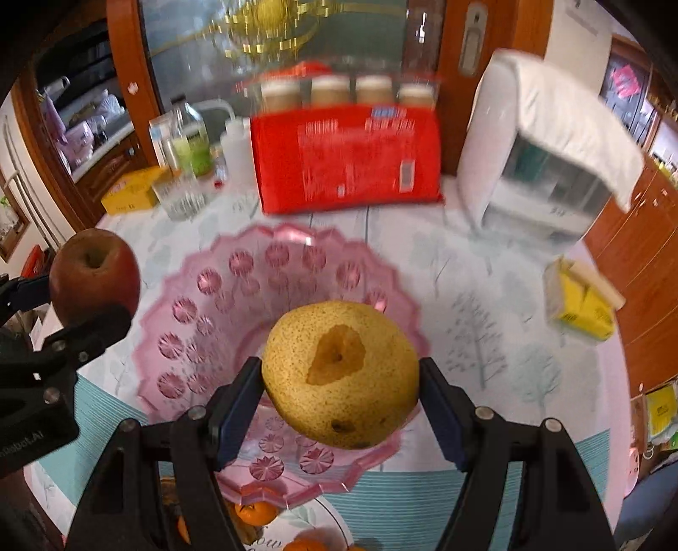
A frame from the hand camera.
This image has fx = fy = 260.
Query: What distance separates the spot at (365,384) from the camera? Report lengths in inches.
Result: About 3.5 in
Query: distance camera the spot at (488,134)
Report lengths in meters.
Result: About 0.269 m
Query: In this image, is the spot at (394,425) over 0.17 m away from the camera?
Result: No
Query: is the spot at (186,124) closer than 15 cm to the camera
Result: No
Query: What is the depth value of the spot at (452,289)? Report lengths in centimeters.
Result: About 31.8 cm
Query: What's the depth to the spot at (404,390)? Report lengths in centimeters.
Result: About 9.4 cm
